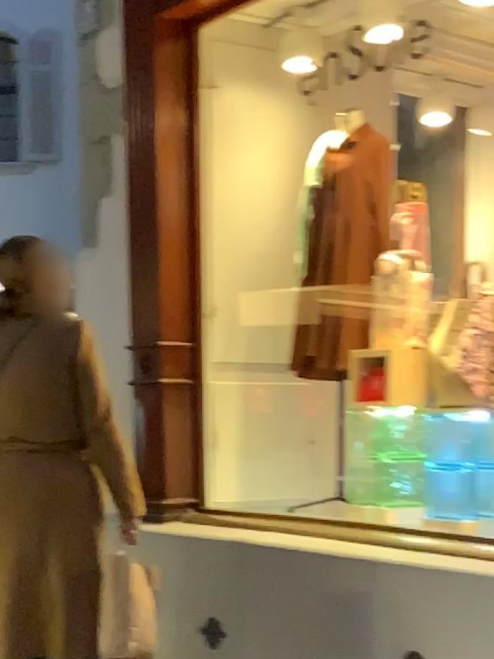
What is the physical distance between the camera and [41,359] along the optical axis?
12.7ft

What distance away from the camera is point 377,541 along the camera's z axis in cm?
420

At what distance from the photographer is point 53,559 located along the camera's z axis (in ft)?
12.6

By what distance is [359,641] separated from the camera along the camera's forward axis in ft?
13.6

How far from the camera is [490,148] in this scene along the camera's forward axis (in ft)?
15.3

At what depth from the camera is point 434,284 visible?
495 cm
